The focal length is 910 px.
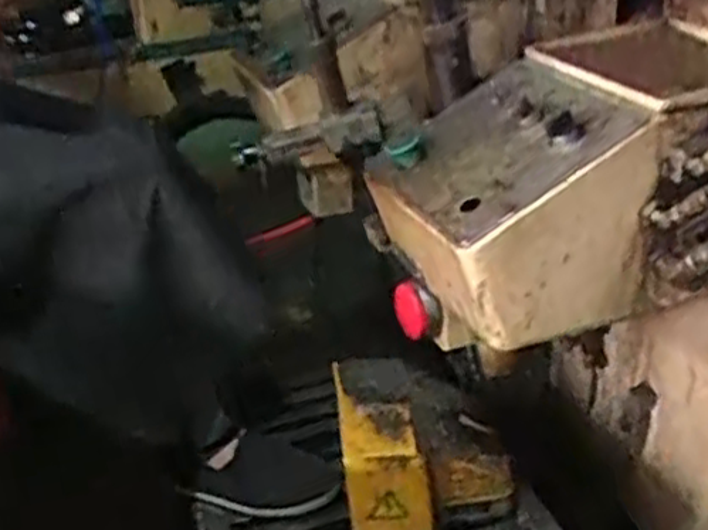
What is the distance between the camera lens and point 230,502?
1.261 meters

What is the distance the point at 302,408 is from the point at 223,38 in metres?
1.138

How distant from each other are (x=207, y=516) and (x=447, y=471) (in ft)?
1.110

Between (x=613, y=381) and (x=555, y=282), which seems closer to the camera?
(x=555, y=282)

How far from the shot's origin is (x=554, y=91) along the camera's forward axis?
962 millimetres

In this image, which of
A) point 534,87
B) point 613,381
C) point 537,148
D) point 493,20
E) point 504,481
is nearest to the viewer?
point 537,148

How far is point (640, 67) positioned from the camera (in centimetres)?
102.7

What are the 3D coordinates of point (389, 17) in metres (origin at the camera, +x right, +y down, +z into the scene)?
(0.056, -0.389, 1.439)

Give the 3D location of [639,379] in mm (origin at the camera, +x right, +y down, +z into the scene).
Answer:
(402, 161, 1292)

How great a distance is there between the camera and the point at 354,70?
126.7cm

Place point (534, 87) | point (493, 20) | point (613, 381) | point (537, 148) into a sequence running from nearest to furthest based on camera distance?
point (537, 148) < point (534, 87) < point (613, 381) < point (493, 20)

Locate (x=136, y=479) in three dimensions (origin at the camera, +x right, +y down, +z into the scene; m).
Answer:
(-0.293, 0.290, 1.233)

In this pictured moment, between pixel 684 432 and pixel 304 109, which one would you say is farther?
pixel 304 109

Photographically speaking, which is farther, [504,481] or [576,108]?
[504,481]

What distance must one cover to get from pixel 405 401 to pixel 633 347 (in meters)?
0.332

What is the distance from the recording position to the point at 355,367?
133.4 cm

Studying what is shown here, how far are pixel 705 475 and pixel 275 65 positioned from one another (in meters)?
0.819

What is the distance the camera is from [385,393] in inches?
50.41

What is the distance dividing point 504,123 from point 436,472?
1.562ft

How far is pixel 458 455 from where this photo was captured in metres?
1.185

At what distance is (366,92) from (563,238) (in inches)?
19.05

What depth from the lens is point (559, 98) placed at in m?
0.950

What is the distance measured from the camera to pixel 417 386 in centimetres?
129.8
